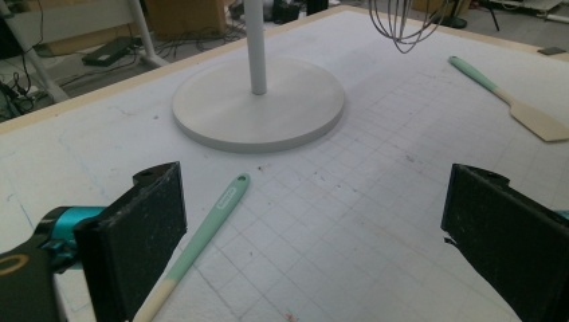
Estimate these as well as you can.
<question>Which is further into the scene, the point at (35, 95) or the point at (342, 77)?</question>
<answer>It would be the point at (35, 95).</answer>
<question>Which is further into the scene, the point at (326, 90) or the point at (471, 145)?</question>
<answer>It would be the point at (326, 90).</answer>
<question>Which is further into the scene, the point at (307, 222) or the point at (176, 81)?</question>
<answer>It would be the point at (176, 81).</answer>
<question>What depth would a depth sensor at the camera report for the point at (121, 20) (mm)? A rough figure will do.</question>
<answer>1640 millimetres.</answer>
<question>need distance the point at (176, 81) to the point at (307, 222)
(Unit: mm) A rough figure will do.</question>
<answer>It's about 292 millimetres.</answer>
